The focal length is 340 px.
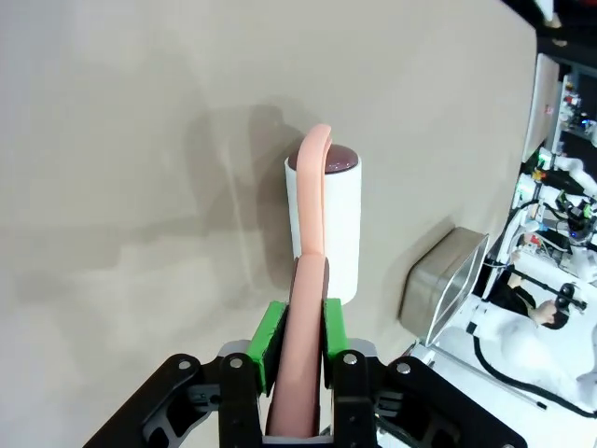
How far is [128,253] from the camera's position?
152 mm

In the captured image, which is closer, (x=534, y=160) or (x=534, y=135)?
(x=534, y=135)

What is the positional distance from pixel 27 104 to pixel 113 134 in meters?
0.04

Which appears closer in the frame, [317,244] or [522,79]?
[317,244]

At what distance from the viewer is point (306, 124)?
20.4 centimetres

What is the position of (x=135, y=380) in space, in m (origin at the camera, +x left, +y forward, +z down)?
(0.101, 0.180, 0.094)

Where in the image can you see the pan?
[443,294]

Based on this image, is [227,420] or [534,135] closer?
[227,420]

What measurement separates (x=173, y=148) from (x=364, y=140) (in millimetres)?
152

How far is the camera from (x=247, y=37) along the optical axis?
15.2 cm

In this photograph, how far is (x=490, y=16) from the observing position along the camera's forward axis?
359mm

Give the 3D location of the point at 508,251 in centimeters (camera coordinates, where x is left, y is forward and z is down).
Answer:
(-145.1, 202.0, 15.6)

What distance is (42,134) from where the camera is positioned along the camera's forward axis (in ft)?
0.34

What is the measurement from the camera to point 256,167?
7.46 inches

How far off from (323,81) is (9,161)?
178mm

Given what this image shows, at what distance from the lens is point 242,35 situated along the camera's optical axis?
15.0 centimetres

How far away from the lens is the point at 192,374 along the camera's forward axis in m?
0.10

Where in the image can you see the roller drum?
(328,224)

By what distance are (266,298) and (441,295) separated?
0.24 metres
